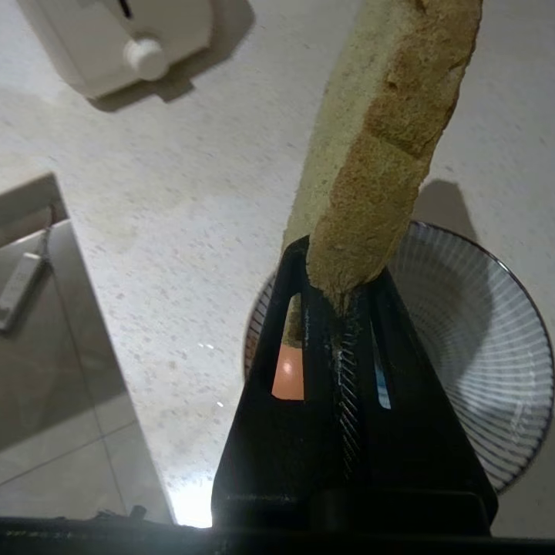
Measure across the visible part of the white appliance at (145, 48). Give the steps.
Actual size ≈ 12.4 cm
Edges: (45, 48), (202, 48)
Apparent size = 202 − 45 = 157 px
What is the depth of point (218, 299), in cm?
35.8
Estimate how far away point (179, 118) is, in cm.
42.6
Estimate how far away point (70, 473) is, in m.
0.310
